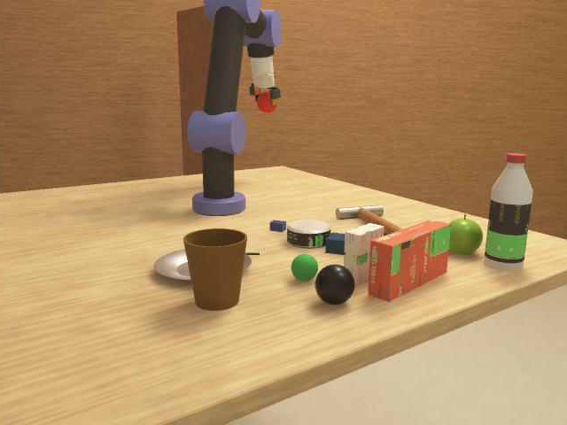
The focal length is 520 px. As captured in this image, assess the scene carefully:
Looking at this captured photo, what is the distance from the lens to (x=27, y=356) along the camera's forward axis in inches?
23.54

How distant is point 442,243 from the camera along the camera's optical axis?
2.693 ft

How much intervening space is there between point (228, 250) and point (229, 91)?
0.60 metres

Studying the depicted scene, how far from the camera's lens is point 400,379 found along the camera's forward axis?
2194 mm

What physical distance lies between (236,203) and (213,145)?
0.464ft

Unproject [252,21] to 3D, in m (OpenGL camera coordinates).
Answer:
(-0.073, 0.448, -1.217)

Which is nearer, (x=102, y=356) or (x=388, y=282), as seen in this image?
(x=102, y=356)

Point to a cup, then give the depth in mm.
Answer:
[215,266], 686 mm

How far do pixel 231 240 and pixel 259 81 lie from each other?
83.1 centimetres

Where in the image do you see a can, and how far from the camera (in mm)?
(307, 234), 959 mm

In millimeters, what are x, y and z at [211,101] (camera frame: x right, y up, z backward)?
(-162, 251, -1176)

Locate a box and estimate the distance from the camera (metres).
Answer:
(360,250), 0.784 metres

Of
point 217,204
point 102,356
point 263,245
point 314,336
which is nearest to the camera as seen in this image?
point 102,356

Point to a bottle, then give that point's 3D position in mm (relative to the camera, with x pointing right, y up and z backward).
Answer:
(508,217), at (372, -8, -836)

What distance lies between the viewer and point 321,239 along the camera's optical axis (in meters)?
0.97

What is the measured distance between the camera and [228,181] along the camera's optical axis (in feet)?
3.96

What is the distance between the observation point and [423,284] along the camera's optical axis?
0.80 metres

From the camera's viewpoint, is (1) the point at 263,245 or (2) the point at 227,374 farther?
(1) the point at 263,245

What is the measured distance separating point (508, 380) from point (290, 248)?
5.489 ft

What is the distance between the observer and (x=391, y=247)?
0.72 metres

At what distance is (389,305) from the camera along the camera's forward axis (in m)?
0.73
